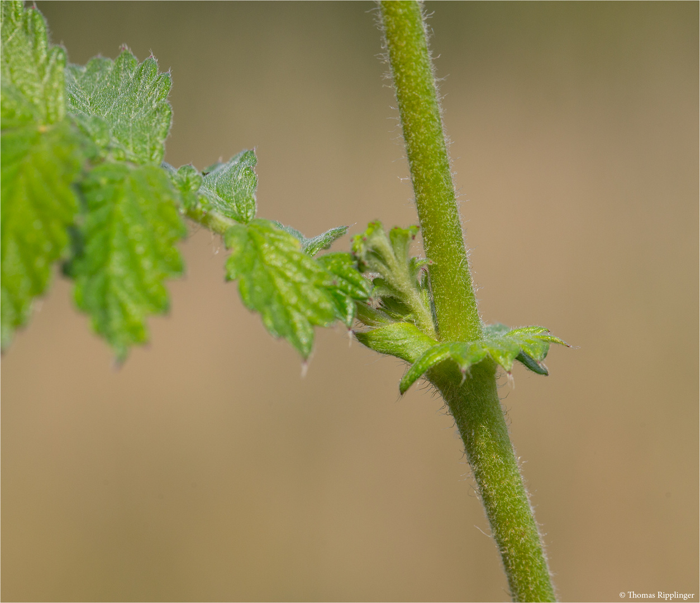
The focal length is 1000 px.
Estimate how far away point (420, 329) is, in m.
0.09
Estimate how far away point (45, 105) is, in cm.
7.6
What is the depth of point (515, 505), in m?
0.09
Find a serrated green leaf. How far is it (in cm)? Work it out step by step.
Pixel: (127, 250)
Edge pixels: (118, 358), (133, 166)
Span in the image = sqrt((133 - 118)^2 + (358 - 166)^2) = 193 px
Actual span ≈ 1.4 cm
Distance from the camera = focal length * actual span / span in the image = 1000 * 1.4 / 193 = 7.3 cm
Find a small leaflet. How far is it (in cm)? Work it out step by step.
Pixel: (491, 347)
Edge pixels: (404, 375), (564, 341)
Span in the image = sqrt((564 - 404)^2 + (375 - 341)^2) = 164 px
Actual span ≈ 1.4 cm
Distance from the camera = focal length * actual span / span in the image = 1000 * 1.4 / 164 = 8.5 cm
